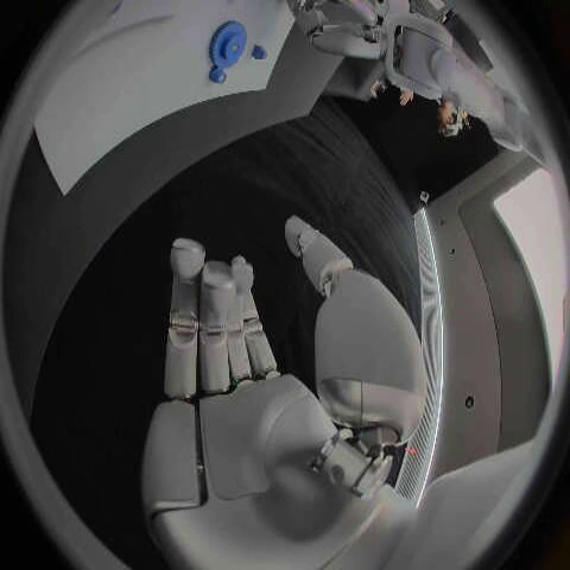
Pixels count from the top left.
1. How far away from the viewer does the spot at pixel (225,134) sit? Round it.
29 cm
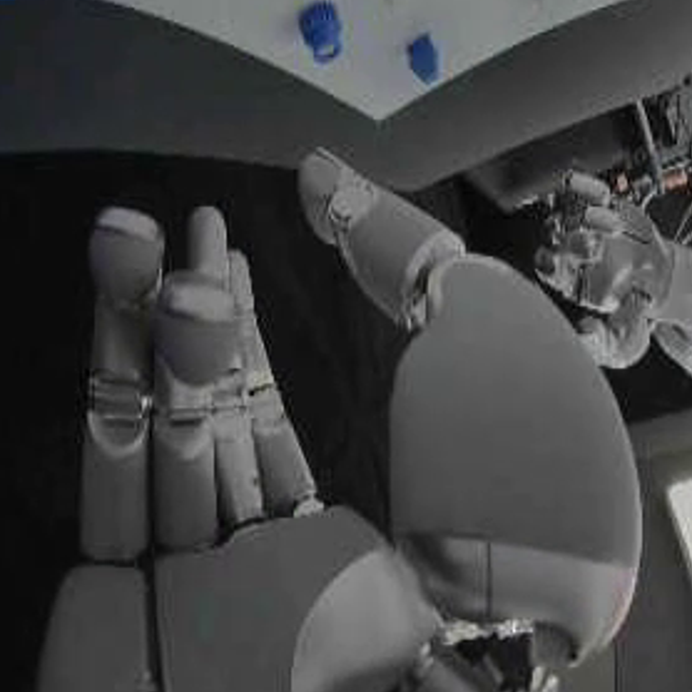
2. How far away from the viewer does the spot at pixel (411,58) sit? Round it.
19 cm
